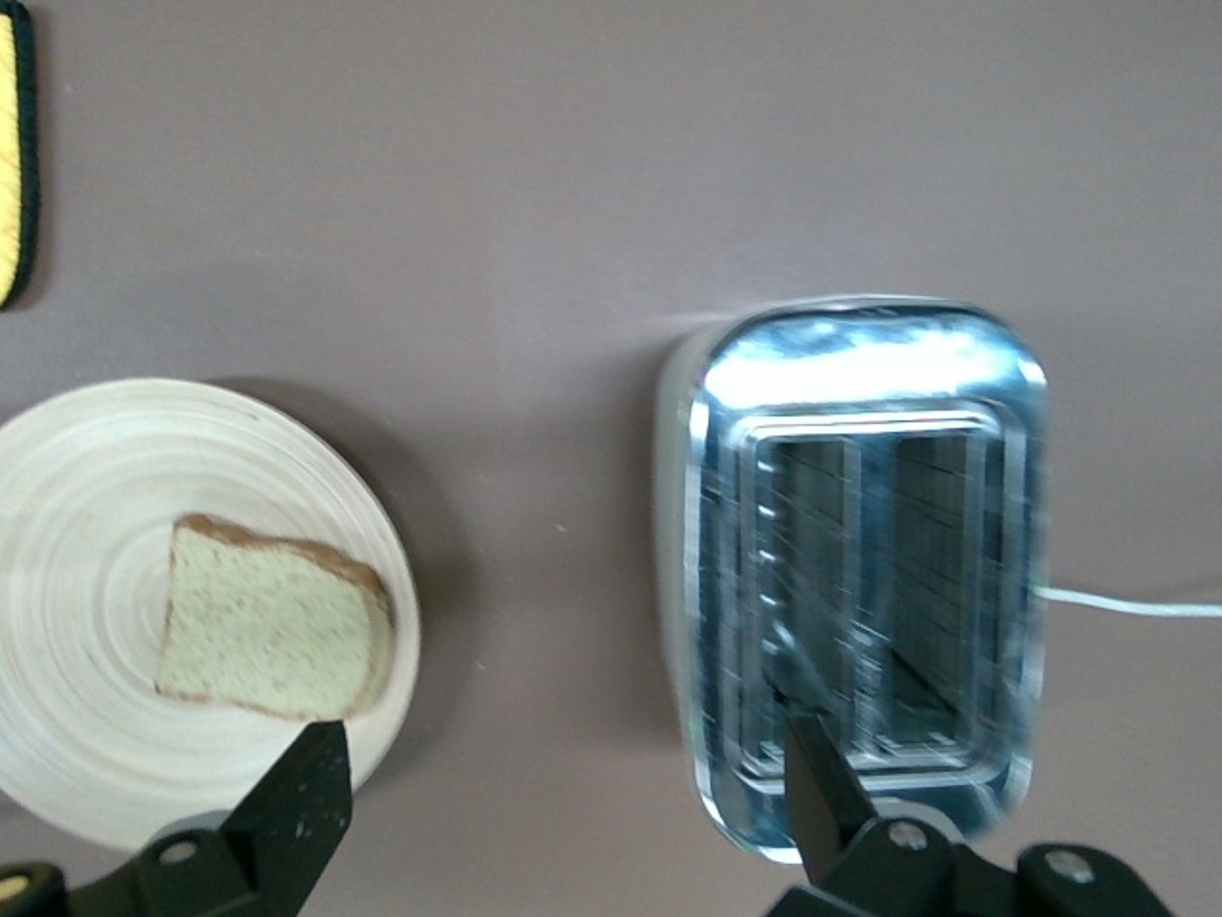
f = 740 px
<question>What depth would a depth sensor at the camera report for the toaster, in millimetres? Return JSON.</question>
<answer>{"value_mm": 310}</answer>
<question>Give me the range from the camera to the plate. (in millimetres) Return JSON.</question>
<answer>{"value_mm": 479}</answer>
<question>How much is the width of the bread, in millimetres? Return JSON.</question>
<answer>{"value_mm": 145}</answer>
